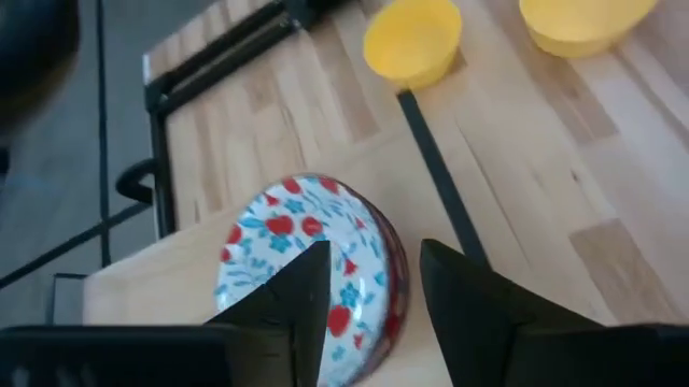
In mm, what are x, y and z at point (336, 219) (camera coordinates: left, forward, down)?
(6, 203, 13)

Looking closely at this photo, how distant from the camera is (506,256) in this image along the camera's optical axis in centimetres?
35.1

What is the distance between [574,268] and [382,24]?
0.346m

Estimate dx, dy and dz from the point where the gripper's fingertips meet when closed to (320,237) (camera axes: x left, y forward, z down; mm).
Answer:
(27, 106, 6)

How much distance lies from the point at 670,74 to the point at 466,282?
0.408m

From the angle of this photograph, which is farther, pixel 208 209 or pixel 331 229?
pixel 208 209

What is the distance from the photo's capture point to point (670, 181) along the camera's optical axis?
0.311m

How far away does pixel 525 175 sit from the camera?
36.4 centimetres

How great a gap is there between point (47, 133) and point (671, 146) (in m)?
2.999

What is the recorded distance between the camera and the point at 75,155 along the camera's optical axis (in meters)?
2.043

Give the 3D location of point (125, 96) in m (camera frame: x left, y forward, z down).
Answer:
(1.304, 2.032, -0.594)

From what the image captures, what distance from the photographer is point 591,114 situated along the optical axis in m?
0.352

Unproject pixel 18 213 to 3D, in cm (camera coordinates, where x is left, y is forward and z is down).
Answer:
(204.8, 215.1, 10.3)

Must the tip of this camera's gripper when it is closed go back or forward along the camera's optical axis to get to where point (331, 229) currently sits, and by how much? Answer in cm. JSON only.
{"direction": "forward", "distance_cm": 9.8}

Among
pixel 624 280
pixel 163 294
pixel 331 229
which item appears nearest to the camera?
pixel 331 229

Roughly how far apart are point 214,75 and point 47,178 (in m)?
2.204

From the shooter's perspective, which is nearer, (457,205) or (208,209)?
(457,205)

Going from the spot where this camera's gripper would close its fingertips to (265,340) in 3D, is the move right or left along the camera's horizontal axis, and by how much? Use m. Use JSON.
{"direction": "left", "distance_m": 0.021}

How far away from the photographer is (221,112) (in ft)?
1.894

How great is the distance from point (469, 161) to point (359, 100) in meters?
0.174

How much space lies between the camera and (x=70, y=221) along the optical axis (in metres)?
1.881

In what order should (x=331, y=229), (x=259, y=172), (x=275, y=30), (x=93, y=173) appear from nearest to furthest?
(x=331, y=229) < (x=259, y=172) < (x=275, y=30) < (x=93, y=173)

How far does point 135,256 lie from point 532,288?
414mm

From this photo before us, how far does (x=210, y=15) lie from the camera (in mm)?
670

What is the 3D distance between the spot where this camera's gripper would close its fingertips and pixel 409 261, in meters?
0.146

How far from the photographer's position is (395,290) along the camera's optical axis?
19.1 cm

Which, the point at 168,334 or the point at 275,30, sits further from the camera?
the point at 275,30
